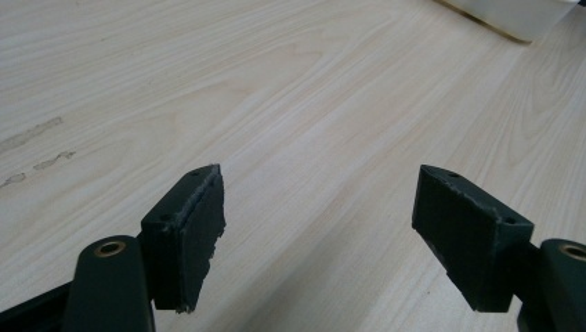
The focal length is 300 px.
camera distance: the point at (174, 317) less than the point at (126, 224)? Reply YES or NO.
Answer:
YES
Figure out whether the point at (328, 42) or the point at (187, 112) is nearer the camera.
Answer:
the point at (187, 112)
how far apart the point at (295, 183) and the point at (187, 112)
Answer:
8.3 cm
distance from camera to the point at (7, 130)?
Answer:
16.4 cm
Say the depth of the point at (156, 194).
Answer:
15.8 cm
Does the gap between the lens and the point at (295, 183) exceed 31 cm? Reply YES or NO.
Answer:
NO
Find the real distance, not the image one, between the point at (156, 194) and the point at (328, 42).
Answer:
19.2 cm
